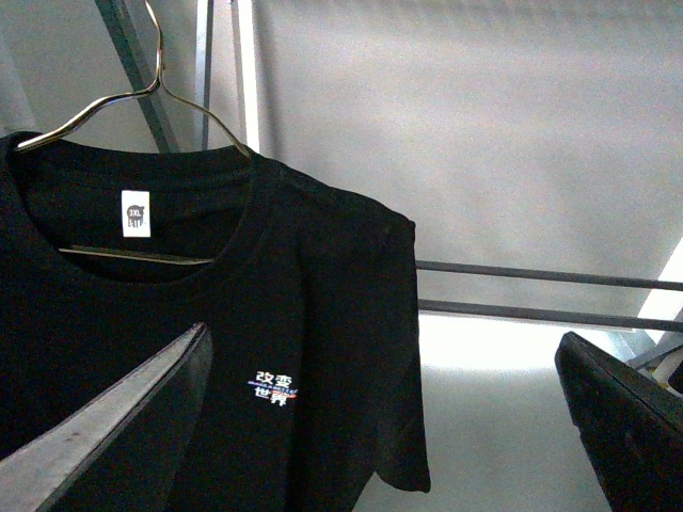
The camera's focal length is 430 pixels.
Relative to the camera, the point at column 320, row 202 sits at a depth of 31.5 centimetres.
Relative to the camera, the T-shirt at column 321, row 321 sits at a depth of 33.7 centimetres.
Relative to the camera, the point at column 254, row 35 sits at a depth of 108.5 centimetres.
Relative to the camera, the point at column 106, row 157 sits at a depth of 30.4 centimetres.
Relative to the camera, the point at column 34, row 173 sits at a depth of 29.7 centimetres.
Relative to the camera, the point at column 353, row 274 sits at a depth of 33.1 centimetres.
